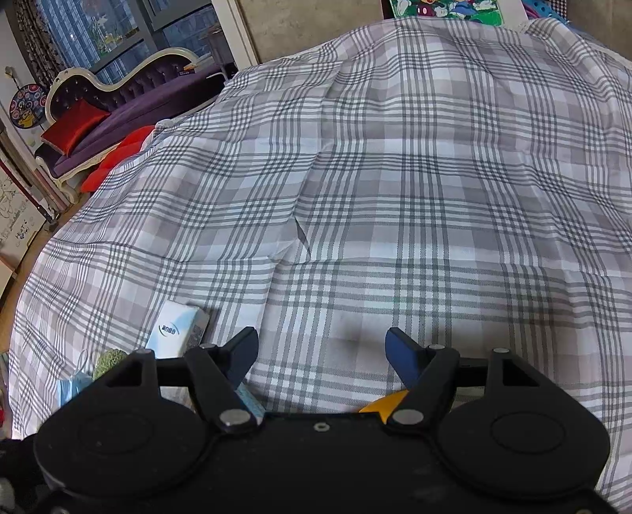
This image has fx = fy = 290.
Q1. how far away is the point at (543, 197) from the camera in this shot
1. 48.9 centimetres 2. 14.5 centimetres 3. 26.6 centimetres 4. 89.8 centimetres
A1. 3.

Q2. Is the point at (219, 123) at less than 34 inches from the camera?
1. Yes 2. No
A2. 1.

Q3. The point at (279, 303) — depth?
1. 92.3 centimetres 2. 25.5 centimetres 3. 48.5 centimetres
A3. 2.

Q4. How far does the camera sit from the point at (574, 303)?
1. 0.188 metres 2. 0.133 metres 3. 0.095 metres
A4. 1.

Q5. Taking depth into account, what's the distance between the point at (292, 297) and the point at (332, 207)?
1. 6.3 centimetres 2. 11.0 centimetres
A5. 2.

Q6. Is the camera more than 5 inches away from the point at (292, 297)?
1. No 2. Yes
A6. 2.

